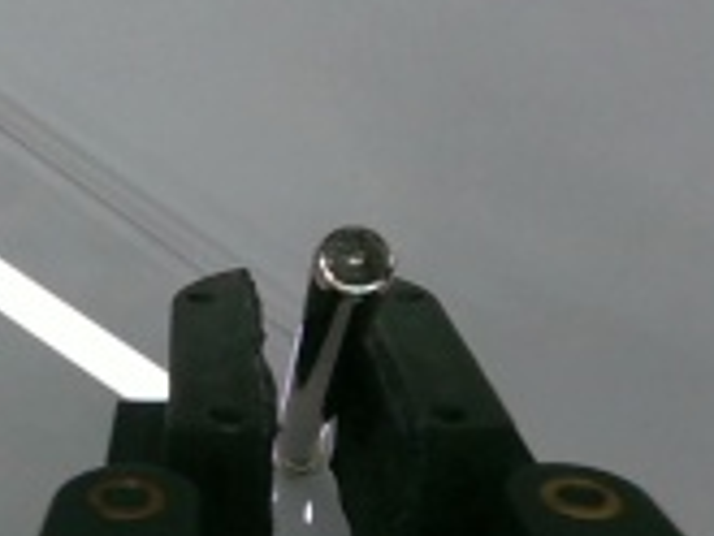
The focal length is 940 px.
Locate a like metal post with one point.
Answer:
(326, 339)

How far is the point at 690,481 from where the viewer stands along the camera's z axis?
13.6cm

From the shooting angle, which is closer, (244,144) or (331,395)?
(331,395)

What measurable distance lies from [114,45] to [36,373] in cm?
5.8

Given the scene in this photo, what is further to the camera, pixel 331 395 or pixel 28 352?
pixel 28 352

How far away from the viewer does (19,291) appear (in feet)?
0.444

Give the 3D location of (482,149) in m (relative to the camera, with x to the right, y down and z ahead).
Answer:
(0.019, -0.019, 0.153)

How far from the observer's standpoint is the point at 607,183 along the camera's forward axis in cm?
15.2

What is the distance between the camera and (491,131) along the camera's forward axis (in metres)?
0.154

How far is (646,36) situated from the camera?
6.43 inches

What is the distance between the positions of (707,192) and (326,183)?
5.8cm

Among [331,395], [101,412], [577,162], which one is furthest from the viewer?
[577,162]

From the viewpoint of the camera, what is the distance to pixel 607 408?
0.139m

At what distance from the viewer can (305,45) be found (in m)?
0.157

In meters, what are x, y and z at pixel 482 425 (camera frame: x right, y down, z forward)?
(0.010, 0.013, 0.077)

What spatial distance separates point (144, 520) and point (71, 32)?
0.111 metres

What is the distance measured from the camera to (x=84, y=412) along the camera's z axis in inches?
5.10

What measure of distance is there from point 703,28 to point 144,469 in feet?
0.429
